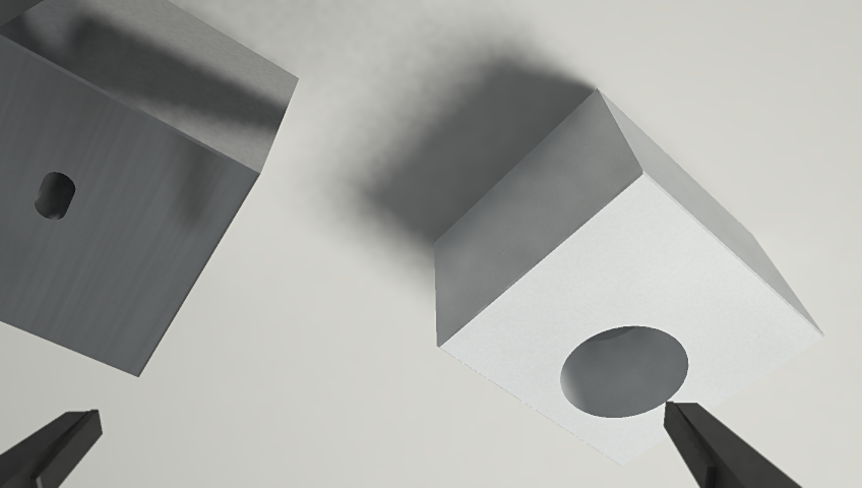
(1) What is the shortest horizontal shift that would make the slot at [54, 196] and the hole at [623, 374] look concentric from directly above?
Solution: About 135 mm.
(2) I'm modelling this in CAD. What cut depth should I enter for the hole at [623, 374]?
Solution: About 30 mm.
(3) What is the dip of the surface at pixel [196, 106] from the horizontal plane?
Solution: About 90°.
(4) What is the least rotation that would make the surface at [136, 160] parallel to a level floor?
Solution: About 0°.
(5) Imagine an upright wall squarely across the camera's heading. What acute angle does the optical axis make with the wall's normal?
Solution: About 56°.
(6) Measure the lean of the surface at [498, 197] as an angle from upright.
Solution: About 0°.
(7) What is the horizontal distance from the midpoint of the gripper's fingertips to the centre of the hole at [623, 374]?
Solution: About 65 mm.
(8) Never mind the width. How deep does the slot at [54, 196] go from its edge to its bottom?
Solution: About 12 mm.
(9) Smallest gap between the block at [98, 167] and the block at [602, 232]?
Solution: About 57 mm.
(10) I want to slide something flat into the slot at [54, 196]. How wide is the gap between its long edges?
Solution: About 6 mm.
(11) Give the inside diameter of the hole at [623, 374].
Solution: About 32 mm.
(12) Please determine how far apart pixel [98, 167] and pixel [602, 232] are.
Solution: About 103 mm.
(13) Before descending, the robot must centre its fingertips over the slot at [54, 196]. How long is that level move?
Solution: About 70 mm.
